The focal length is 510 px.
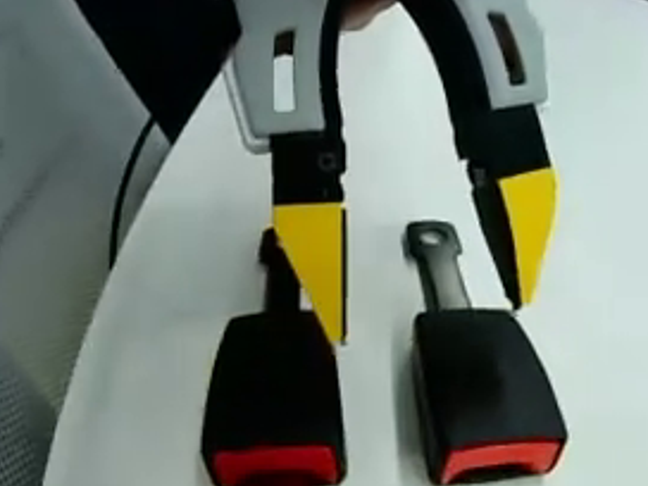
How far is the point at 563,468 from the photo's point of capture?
0.578ft

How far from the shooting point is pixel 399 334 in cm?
23.3

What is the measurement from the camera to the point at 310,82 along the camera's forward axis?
153 millimetres

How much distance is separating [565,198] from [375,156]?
0.446 feet

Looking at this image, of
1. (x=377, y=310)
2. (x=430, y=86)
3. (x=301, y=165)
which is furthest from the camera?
(x=430, y=86)

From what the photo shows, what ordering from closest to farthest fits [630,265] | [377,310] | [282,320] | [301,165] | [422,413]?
[301,165] < [422,413] < [282,320] < [377,310] < [630,265]

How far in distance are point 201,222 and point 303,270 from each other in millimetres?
167

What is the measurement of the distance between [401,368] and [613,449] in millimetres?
103

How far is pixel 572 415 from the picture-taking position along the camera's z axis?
19.5 cm

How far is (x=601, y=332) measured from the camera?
0.232 metres

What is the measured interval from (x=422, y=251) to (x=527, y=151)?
0.379ft

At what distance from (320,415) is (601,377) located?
0.462ft

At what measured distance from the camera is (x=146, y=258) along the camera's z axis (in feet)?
0.945

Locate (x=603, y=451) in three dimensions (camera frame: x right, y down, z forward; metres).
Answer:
(0.121, 0.085, 0.180)

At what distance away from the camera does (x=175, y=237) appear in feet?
0.987

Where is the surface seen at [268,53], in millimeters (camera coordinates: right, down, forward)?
(-18, -60, 151)

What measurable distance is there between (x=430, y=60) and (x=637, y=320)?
0.384 metres

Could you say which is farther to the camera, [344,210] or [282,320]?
[282,320]

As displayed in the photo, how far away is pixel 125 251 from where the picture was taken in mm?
295

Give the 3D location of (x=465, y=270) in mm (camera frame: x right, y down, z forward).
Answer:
(76, 13, 267)

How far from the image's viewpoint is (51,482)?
18.2 centimetres

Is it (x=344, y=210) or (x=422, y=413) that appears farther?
(x=422, y=413)

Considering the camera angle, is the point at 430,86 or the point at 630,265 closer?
the point at 630,265
